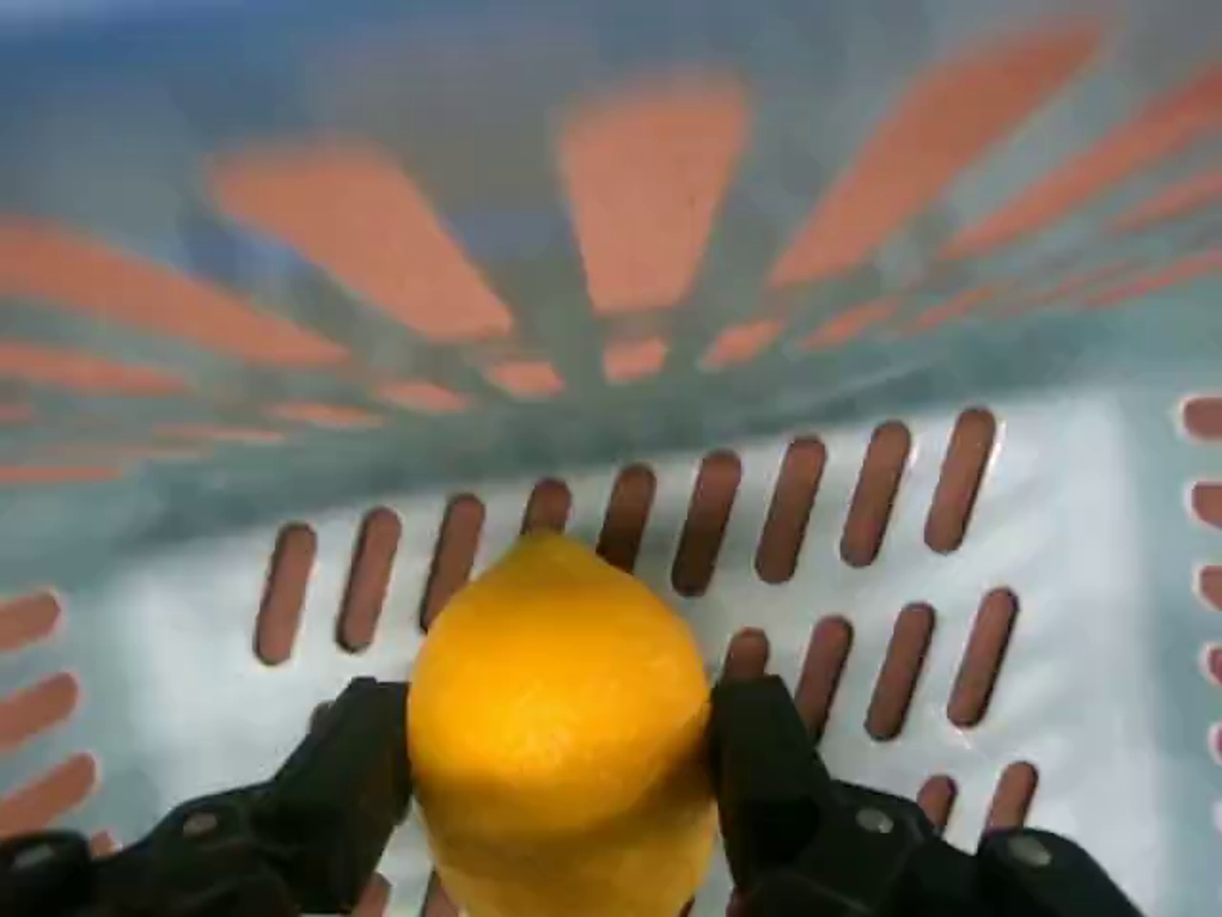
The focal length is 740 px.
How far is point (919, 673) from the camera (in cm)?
19.1
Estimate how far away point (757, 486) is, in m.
0.19
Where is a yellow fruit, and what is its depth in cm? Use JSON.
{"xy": [558, 702], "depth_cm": 11.7}
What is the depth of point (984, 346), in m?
0.18
